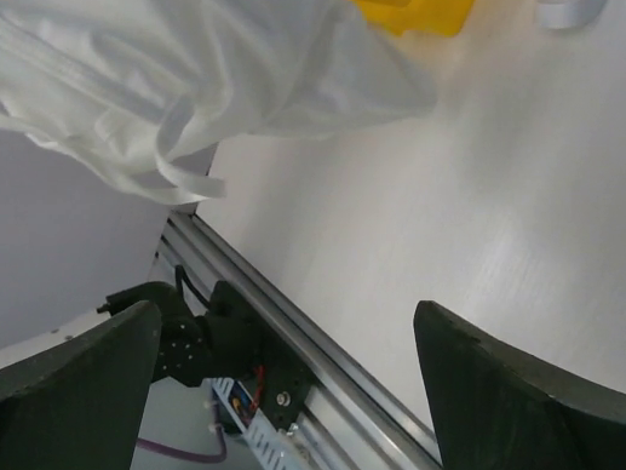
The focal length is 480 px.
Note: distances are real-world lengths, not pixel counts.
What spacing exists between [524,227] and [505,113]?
0.271 feet

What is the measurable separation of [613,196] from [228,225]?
0.427 meters

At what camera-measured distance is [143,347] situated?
13.1 centimetres

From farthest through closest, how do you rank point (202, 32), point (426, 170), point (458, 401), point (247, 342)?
1. point (247, 342)
2. point (426, 170)
3. point (202, 32)
4. point (458, 401)

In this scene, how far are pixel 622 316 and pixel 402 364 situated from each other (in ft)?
0.504

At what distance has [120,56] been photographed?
194 mm

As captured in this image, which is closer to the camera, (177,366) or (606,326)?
(606,326)

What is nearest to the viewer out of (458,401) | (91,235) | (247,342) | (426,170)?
(458,401)

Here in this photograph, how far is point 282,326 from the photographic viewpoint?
1.554 feet

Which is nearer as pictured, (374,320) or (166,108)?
(166,108)

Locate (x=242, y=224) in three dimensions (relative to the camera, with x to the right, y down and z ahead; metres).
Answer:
(-0.084, -0.012, 0.569)

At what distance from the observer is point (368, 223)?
0.414 m

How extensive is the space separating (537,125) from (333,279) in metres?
0.209

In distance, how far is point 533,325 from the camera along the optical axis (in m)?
0.294

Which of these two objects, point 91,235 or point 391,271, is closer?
point 391,271

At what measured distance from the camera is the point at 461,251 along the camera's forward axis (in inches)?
13.42

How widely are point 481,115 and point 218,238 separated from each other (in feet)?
1.223

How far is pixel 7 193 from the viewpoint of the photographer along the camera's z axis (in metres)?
0.595

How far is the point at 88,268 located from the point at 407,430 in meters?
0.536

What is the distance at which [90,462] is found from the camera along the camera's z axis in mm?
96

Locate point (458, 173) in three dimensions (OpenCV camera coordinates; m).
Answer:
(0.107, -0.045, 0.353)

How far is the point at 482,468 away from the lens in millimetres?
99

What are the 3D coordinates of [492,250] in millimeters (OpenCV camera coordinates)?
(121, 10, 323)
